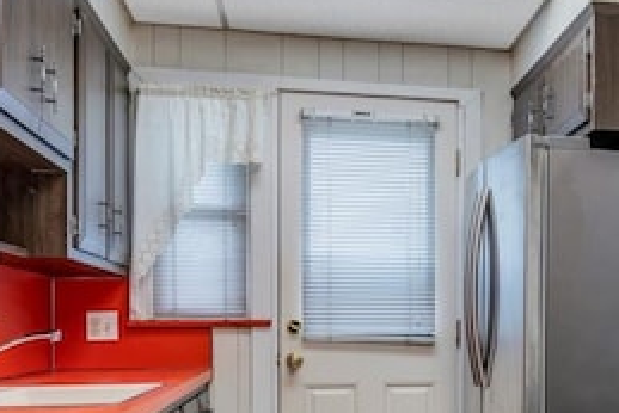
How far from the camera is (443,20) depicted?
120 inches

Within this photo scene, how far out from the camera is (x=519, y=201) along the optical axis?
2.32 meters

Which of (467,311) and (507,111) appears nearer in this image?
(467,311)

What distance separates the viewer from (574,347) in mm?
2151

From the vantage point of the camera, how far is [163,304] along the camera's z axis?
3.10 metres

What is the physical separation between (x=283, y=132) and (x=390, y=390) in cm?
119

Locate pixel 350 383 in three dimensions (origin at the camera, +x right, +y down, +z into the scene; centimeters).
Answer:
(18, 76, 309)

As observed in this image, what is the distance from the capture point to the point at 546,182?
2240 mm

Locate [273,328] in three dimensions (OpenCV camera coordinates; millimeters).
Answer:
(-139, 516, 3090)

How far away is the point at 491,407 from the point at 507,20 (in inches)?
61.4

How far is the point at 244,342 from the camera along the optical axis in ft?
10.1

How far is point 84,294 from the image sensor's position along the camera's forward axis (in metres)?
3.11

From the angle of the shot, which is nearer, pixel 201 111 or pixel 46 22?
pixel 46 22

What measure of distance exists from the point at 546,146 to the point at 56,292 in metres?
2.00

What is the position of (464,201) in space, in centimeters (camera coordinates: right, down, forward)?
(65, -2, 299)

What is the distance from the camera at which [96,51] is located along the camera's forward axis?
2.72 m

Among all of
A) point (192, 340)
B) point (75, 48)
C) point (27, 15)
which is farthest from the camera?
point (192, 340)

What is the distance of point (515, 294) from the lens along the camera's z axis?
2303 millimetres

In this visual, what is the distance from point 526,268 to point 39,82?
144cm

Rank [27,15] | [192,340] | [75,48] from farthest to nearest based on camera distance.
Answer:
[192,340] > [75,48] > [27,15]

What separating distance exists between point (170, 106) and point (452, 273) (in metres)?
1.34

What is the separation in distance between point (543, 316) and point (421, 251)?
40.5 inches

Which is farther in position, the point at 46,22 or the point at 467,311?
the point at 467,311
